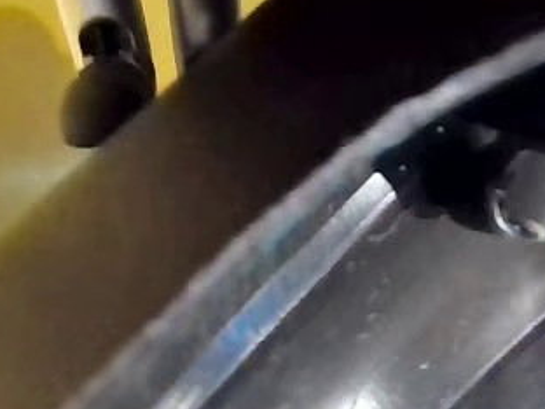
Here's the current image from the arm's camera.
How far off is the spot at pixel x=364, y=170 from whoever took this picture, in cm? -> 6.4 cm
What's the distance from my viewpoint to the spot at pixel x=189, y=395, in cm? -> 9.5 cm
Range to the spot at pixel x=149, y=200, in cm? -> 7.1 cm
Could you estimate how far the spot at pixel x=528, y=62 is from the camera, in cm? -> 5.5 cm
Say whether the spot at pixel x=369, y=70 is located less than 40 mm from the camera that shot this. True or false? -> false
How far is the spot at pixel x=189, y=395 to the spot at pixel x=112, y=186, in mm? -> 41 mm
